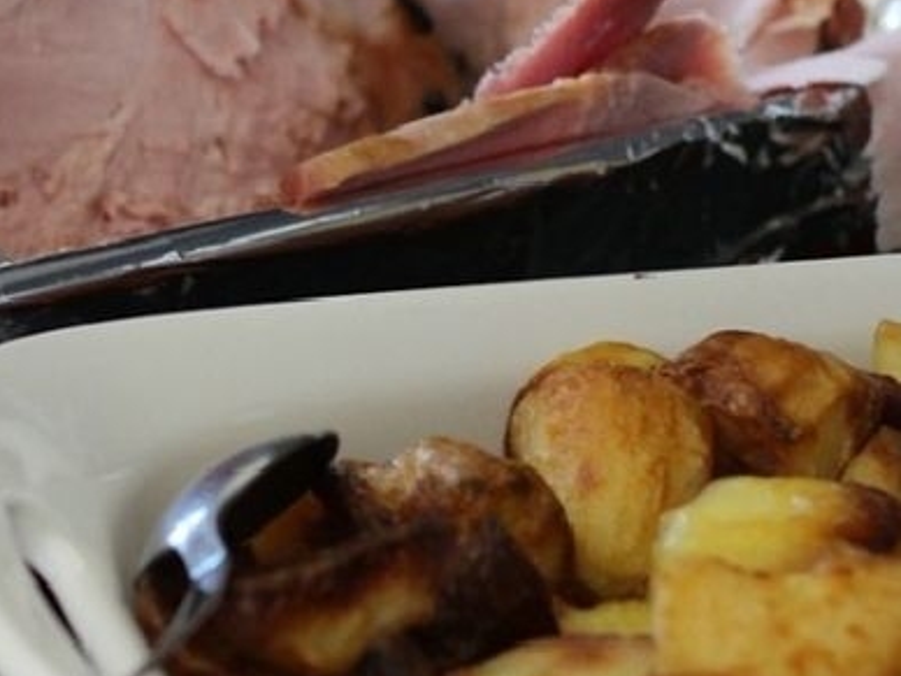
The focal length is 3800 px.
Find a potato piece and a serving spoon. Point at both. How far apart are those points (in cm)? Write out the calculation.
Potato piece: at (611, 456), depth ≈ 64.7 cm
Serving spoon: at (205, 567), depth ≈ 60.7 cm
Gap in the image plane ≈ 7.1 cm
Depth gap = 64.7 - 60.7 = 4.0 cm
Distance = √(gap in the image plane² + depth gap²) = √(7.1² + 4.0²) = 8.1 cm
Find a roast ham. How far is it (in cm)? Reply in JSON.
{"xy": [8, 19], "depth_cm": 88.0}
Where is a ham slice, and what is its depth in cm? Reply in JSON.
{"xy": [553, 89], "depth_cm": 80.5}
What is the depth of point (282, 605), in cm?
59.8
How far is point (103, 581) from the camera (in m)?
0.62
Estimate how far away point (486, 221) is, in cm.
77.9
